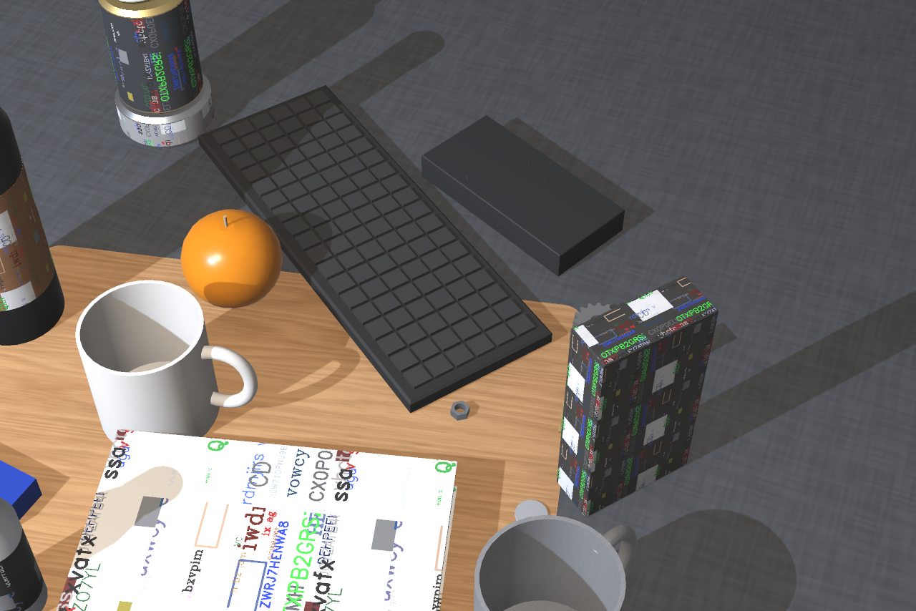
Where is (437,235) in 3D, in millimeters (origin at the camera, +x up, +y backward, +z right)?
(57, -1167, -17)

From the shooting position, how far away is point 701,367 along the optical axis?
0.947 m

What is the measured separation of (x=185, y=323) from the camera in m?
1.050

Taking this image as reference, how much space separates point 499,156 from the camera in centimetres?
122.0

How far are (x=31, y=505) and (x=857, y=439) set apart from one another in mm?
602

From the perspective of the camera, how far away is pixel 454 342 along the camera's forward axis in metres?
1.091

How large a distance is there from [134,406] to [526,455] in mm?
284

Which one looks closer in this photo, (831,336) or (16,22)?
(831,336)

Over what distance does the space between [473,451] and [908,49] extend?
2.078ft

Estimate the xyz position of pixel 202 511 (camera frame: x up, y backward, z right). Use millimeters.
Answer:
(-141, -970, -175)

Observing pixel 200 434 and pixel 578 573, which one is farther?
pixel 200 434

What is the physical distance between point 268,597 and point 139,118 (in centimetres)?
49.8

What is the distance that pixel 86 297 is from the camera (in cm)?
114.3

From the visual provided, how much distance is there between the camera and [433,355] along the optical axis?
42.63 inches

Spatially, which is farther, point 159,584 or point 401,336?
point 401,336

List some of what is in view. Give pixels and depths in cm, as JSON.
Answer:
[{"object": "mug", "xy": [148, 343], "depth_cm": 107.6}, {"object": "box", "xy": [522, 194], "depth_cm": 118.8}]

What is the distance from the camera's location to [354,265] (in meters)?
1.145

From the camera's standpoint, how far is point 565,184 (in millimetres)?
1196
